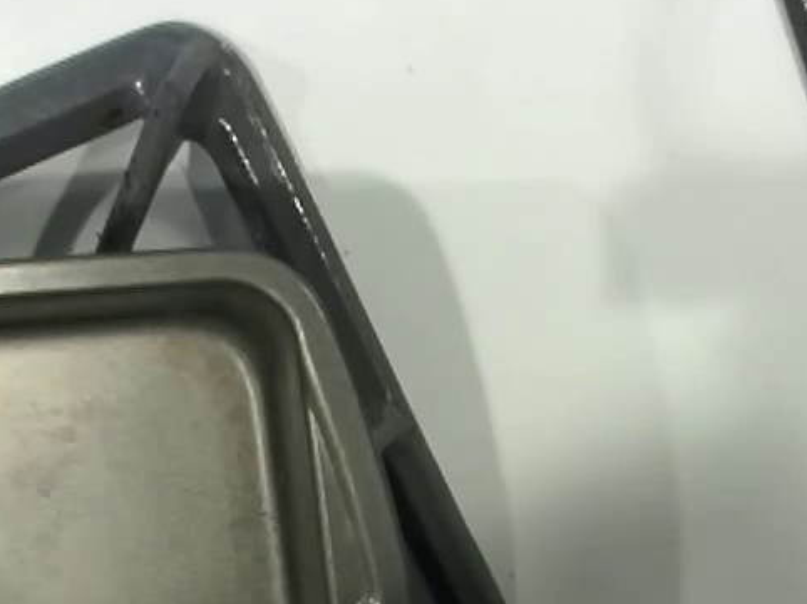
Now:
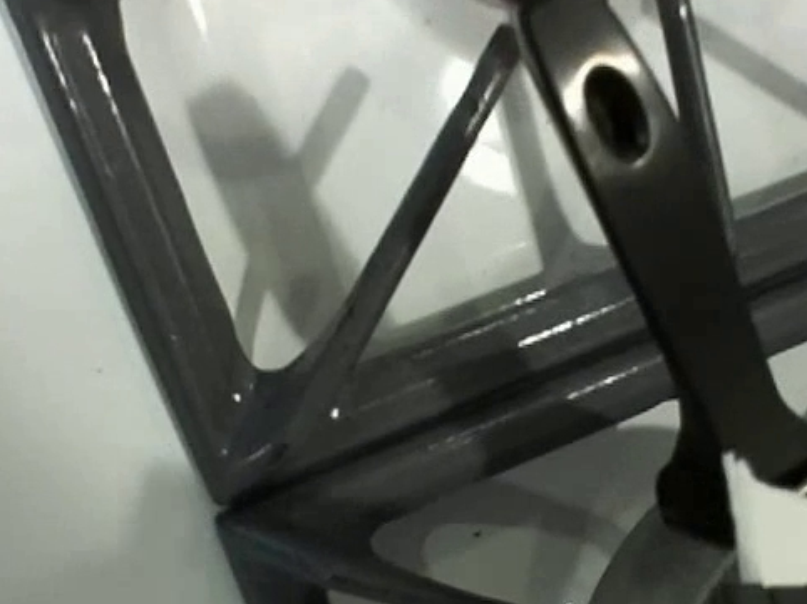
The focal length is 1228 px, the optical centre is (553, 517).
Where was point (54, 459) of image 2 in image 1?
out of view
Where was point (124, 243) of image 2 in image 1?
out of view
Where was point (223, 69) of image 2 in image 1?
out of view
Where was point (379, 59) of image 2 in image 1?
out of view
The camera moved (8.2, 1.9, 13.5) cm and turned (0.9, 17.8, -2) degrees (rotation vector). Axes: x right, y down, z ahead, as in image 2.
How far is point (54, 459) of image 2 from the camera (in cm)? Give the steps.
In image 1: out of view, so can't triangulate
Depth by eye ≈ 26.9 cm
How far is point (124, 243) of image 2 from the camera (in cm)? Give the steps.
In image 1: out of view, so can't triangulate
Depth by eye ≈ 25.5 cm
